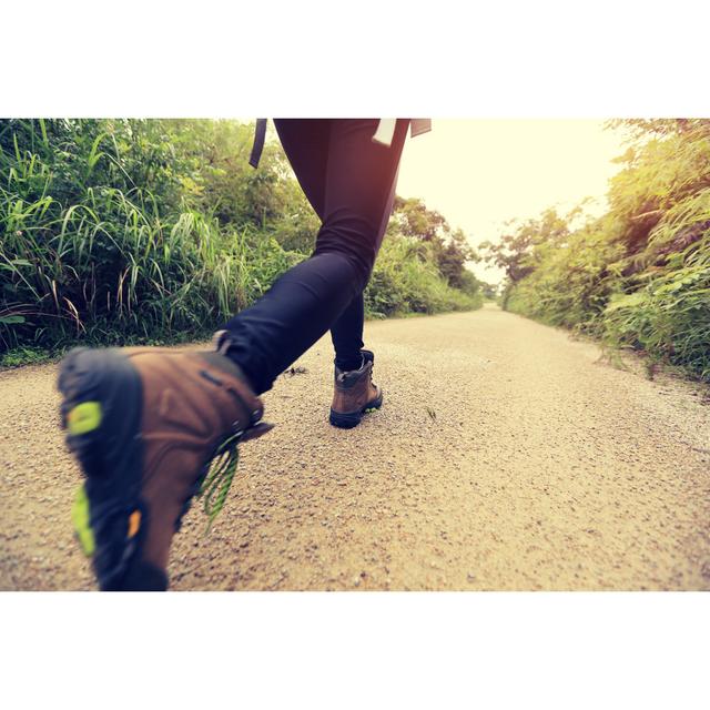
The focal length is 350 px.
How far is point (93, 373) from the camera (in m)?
0.363
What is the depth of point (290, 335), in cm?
47.2
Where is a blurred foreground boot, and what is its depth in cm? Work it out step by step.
Position in the image: (151, 449)
Edge pixels: (109, 589), (178, 352)
Size in pixels = √((178 - 109)² + (589 - 352)²) = 247 px
Actual size ≈ 27.2 cm
Depth = focal length · actual size / size in pixels = 350 · 27.2 / 247 = 38.5 cm
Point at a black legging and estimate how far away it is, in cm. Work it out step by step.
Position in the image: (337, 252)
Edge pixels: (266, 389), (366, 119)
Size in pixels = √((366 - 266)² + (389 - 119)²) = 288 px
Actual size ≈ 48.9 cm
Depth = focal length · actual size / size in pixels = 350 · 48.9 / 288 = 59.4 cm
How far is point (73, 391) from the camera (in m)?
0.355
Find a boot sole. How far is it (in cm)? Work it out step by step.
Position in the image: (107, 464)
Edge pixels: (93, 351), (124, 588)
Size in pixels = √((124 - 93)² + (588 - 351)²) = 239 px
Actual size ≈ 25.0 cm
Depth = focal length · actual size / size in pixels = 350 · 25.0 / 239 = 36.6 cm
